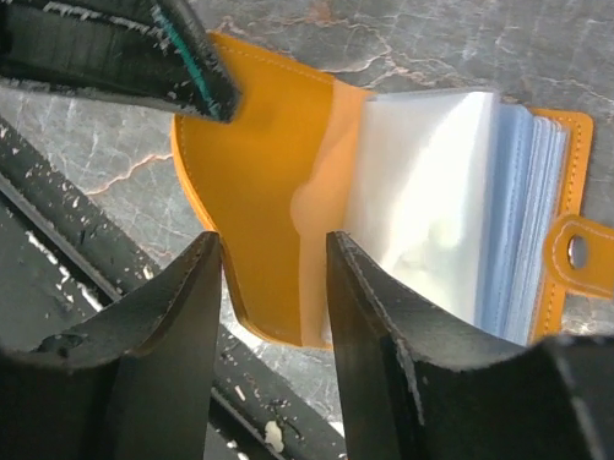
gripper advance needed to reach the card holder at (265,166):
0.041 meters
